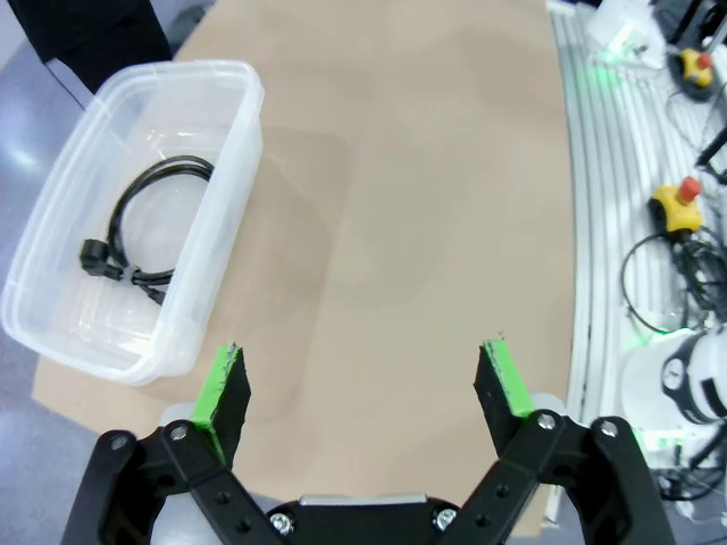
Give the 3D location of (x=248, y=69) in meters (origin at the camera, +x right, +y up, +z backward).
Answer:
(-0.116, 0.214, -0.371)

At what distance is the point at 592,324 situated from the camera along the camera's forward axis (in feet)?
1.791

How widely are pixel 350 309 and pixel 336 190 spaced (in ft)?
0.455

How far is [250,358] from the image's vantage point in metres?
0.393

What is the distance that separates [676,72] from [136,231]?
1.189 metres

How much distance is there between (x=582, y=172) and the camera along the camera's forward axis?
0.632 m

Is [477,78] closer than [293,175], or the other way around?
[293,175]

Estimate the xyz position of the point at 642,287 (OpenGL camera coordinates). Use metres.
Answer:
(0.453, -0.014, -0.559)

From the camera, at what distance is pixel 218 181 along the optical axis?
333 mm

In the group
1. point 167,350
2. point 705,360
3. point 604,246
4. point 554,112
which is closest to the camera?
point 167,350

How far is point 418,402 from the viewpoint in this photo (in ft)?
1.235

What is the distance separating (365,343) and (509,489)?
1.052 ft

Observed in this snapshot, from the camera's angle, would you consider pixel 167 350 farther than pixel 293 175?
No

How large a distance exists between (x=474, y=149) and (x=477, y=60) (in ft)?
0.570

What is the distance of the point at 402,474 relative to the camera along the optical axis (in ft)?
1.160

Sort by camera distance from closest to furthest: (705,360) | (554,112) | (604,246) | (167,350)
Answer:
(167,350) < (705,360) < (554,112) < (604,246)

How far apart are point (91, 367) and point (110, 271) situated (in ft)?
0.493

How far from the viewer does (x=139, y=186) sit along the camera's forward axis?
1.397 feet

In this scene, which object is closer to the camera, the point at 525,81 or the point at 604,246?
the point at 525,81

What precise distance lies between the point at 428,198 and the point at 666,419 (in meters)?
0.421

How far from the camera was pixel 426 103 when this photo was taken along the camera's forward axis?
1.627 feet

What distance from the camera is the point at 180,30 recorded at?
4.127 ft

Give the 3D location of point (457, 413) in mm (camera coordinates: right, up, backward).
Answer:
(90, -128, -371)
